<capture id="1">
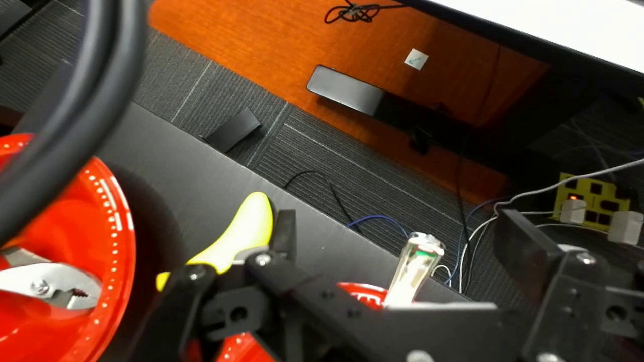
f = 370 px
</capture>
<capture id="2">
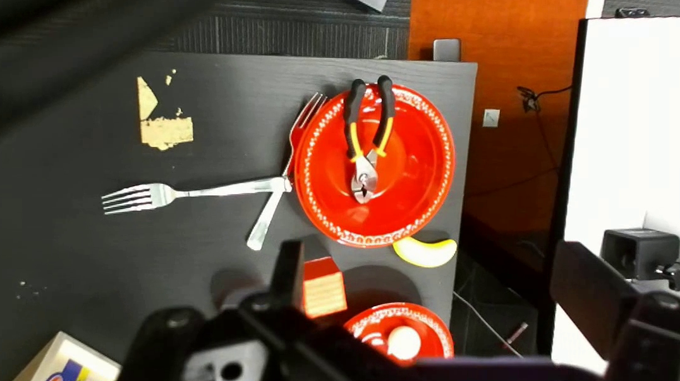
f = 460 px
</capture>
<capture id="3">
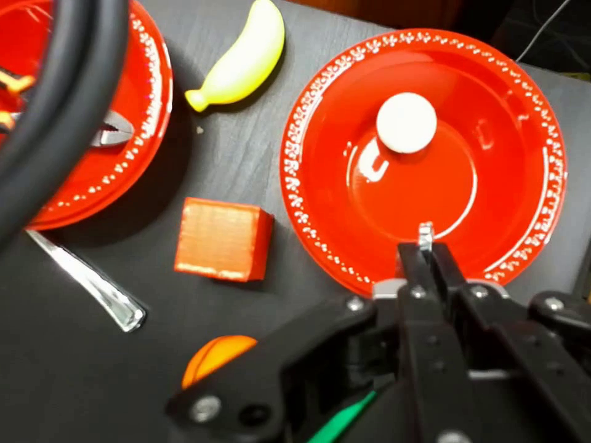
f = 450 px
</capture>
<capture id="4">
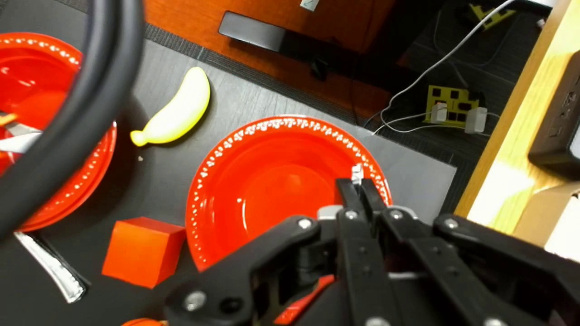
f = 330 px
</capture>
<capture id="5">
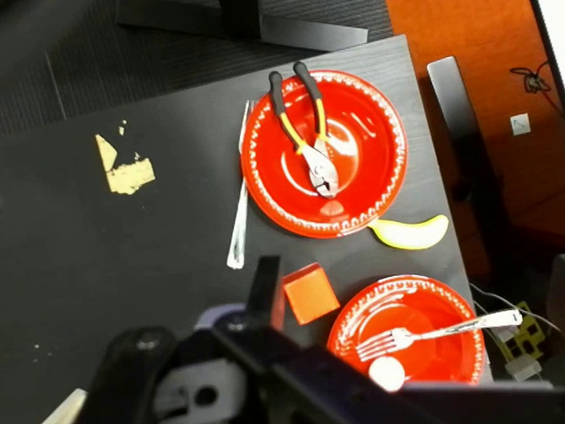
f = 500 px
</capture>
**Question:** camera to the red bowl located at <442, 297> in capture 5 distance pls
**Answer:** 54.4 cm

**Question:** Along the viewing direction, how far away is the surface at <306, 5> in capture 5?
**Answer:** 133.3 cm

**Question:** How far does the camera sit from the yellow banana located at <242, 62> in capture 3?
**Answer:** 32.4 cm

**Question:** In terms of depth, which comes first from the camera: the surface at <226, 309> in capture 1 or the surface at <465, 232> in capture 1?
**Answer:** the surface at <226, 309> in capture 1

